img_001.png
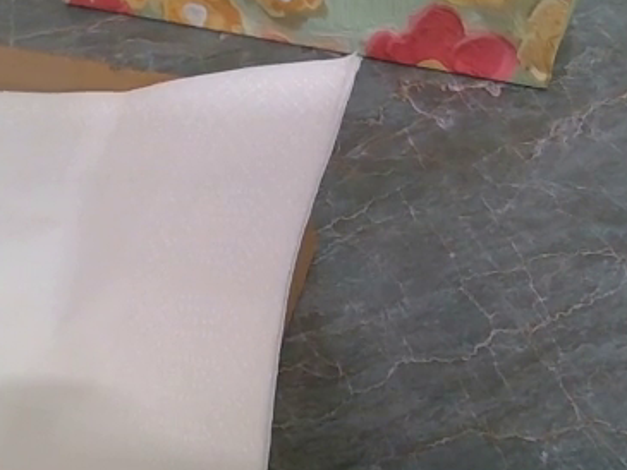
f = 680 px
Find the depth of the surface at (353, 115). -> 24.2 centimetres
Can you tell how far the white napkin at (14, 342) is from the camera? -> 14.0 centimetres
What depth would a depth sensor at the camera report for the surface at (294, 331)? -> 18.9 centimetres
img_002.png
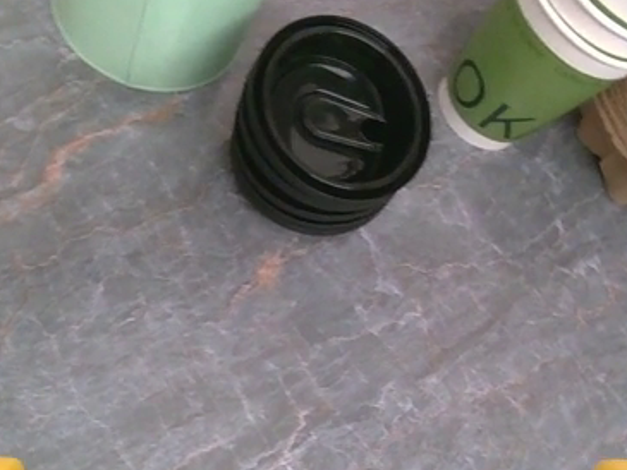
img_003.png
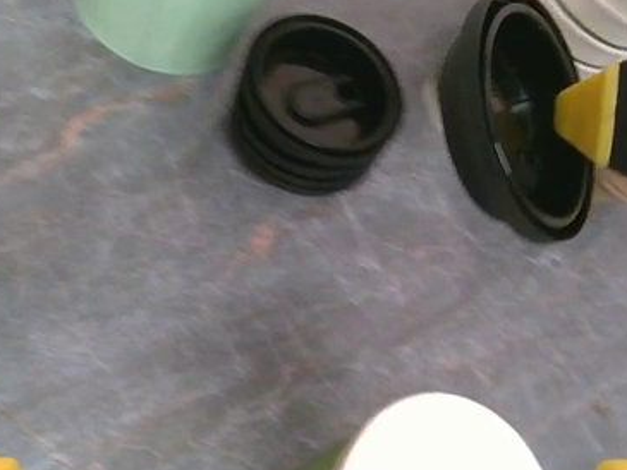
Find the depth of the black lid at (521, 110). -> 26.7 centimetres
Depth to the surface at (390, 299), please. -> 38.8 centimetres
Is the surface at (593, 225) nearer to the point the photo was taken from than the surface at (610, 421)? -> no
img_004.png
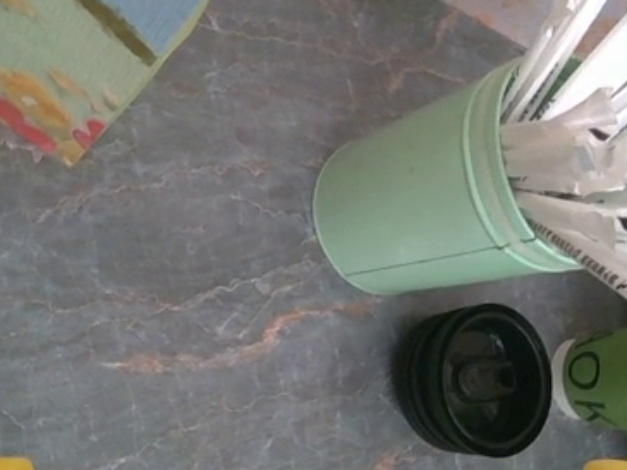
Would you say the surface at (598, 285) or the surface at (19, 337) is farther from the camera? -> the surface at (598, 285)
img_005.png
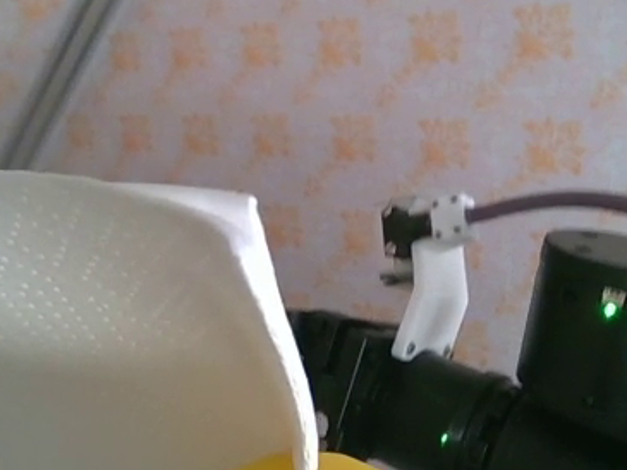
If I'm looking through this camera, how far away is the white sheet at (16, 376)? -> 11.1 centimetres
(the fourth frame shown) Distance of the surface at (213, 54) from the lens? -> 41.0 centimetres
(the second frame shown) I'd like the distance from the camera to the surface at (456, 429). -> 34.2 centimetres
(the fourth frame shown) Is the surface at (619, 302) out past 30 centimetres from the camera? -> yes
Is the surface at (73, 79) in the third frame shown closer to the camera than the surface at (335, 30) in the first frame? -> no
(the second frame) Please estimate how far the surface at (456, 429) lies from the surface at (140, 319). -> 16.7 centimetres
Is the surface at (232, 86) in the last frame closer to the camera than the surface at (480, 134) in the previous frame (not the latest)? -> no
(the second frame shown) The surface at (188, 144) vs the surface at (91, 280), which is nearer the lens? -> the surface at (91, 280)
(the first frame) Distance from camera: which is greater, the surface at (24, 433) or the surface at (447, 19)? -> the surface at (447, 19)
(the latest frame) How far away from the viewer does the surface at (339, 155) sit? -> 66.8 centimetres
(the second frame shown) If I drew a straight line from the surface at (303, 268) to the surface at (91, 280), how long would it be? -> 10.4 centimetres
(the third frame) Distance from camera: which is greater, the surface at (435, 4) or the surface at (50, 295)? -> the surface at (435, 4)
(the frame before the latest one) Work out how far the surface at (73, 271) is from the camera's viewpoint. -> 34.6 centimetres
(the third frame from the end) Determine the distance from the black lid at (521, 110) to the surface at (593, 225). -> 25.2 centimetres
